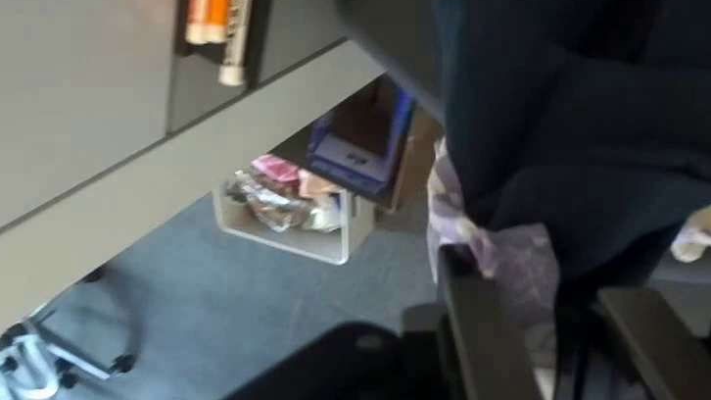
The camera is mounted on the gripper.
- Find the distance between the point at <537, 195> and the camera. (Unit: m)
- 0.164 metres
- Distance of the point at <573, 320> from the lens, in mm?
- 131 millimetres
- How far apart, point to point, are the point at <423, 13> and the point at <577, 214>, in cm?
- 52.3 centimetres
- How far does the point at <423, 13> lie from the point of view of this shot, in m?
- 0.657 metres
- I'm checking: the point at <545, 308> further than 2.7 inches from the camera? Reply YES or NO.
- YES
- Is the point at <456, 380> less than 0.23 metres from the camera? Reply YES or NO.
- YES
